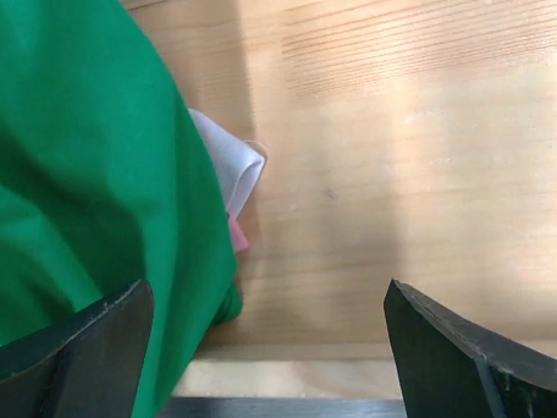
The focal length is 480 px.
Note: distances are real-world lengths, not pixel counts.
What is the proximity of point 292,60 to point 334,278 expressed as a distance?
119 millimetres

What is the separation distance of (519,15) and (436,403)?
0.669 ft

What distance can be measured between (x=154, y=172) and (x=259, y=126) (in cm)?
10.0

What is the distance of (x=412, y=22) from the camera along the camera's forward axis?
0.248m

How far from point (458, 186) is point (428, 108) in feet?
0.137

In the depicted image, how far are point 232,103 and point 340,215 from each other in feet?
0.287

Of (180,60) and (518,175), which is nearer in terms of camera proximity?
(518,175)

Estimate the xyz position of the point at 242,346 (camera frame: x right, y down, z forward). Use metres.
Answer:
(-0.019, 0.071, 0.245)

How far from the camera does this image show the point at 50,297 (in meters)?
0.143

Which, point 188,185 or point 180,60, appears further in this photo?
point 180,60

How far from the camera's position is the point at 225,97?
27.1 cm

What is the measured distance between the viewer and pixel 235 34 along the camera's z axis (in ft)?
0.905

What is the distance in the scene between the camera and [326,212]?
0.247 meters

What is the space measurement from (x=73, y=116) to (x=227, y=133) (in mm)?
113

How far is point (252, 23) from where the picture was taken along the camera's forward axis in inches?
10.78

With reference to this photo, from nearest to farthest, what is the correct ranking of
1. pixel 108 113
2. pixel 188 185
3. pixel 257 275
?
pixel 108 113
pixel 188 185
pixel 257 275

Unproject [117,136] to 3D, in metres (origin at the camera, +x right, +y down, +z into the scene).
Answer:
(-0.054, -0.024, 0.161)

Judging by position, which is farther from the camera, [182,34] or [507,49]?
[182,34]

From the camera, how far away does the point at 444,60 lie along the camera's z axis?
24.1 cm

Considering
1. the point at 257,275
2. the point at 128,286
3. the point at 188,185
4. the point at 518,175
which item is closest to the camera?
the point at 128,286

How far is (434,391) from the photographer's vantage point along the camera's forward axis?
0.104m

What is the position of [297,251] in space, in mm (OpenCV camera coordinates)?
(10, 22, 248)

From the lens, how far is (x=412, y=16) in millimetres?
249
